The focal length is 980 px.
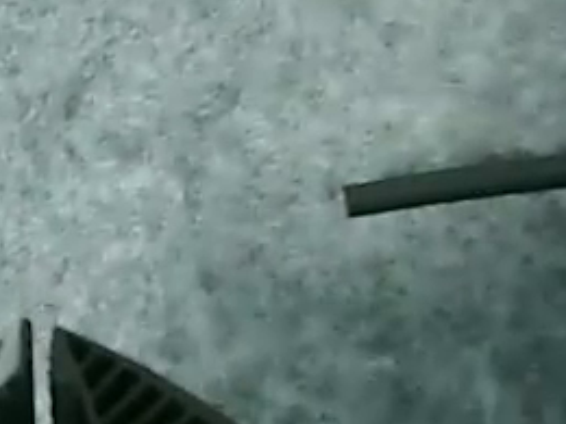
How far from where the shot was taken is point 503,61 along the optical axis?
158 mm

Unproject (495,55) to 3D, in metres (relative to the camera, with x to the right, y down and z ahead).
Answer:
(0.032, -0.024, 0.158)

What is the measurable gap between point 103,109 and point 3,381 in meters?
0.070

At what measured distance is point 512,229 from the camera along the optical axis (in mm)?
152

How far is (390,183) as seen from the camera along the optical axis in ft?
0.510

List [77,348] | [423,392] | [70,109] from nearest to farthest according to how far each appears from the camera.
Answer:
[77,348], [423,392], [70,109]

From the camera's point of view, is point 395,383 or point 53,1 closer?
point 395,383

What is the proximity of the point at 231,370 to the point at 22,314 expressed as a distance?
0.038 meters

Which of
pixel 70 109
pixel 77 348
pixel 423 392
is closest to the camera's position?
pixel 77 348

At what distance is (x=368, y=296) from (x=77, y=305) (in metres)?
0.048

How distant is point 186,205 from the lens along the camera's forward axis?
0.535ft

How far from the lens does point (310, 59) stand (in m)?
0.164

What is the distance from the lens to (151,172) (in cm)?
16.5

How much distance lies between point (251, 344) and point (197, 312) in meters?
0.010

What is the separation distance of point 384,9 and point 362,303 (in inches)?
1.89

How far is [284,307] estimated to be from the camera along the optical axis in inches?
6.15

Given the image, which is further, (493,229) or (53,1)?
(53,1)

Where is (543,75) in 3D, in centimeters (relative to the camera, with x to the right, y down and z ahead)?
(3.9, -2.1, 15.6)

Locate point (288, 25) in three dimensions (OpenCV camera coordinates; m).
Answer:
(0.001, -0.031, 0.166)

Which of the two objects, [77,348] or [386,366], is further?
[386,366]

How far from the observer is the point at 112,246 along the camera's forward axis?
0.164 m

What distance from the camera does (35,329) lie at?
0.164 m
